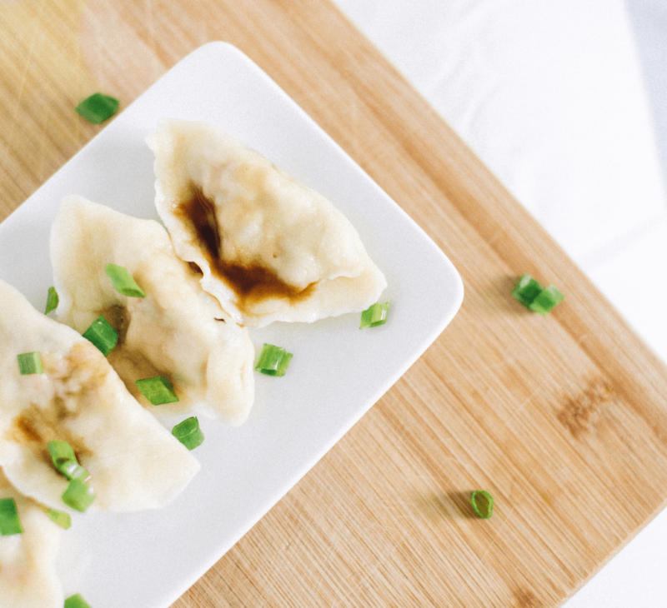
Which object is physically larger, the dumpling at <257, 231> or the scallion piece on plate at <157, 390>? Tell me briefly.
The dumpling, by longest dimension.
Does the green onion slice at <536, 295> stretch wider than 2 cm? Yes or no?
no
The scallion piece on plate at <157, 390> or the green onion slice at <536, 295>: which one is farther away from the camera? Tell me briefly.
The green onion slice.
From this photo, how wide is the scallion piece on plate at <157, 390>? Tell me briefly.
The scallion piece on plate at <157, 390>: about 0.8 cm.
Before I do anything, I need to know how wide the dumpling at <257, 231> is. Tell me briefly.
Around 4.3 cm, I'd say.
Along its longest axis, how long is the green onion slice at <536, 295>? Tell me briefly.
close to 1.5 cm
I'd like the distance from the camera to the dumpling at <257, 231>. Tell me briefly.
It's roughly 26.0 cm from the lens.
